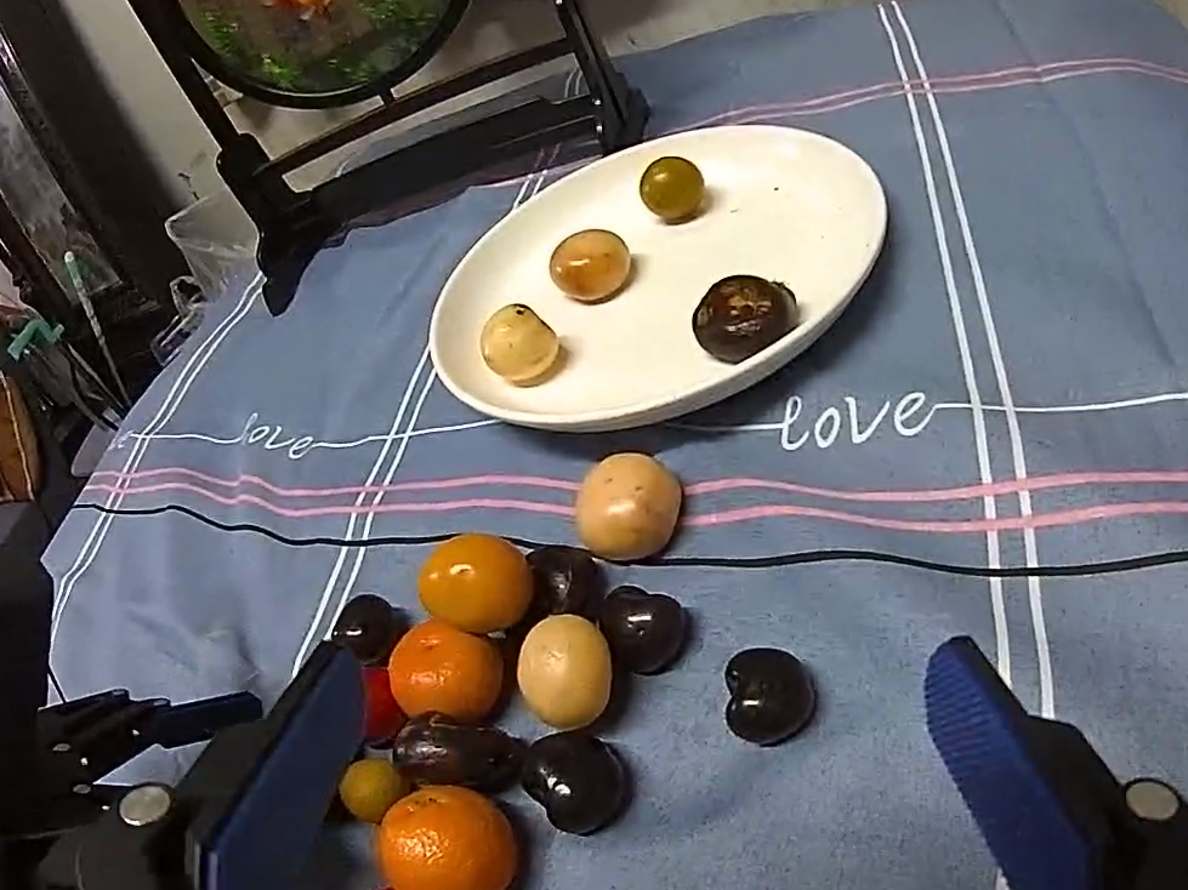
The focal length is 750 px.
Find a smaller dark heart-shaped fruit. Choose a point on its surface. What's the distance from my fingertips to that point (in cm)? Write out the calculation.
Where the fingertips would meet: pixel (657, 649), depth ~ 12.9 cm
Smaller dark heart-shaped fruit: pixel (643, 628), depth ~ 25.3 cm
Ahead = object depth - fingertip depth = 25.3 - 12.9 = 12.4 cm
Right of the fingertips ~ -0.4 cm
Down from the fingertips ~ 2.7 cm
Straight-line distance = sqrt(ahead**2 + right**2 + down**2) = sqrt(12.4**2 + (-0.4)**2 + 2.7**2) = 12.7 cm
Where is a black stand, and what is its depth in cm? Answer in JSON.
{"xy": [609, 114], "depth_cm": 50.3}
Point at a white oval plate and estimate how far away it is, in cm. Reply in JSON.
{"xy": [797, 207], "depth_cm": 40.8}
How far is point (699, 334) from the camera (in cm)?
33.8
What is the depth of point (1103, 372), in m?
0.258
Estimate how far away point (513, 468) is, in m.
0.358
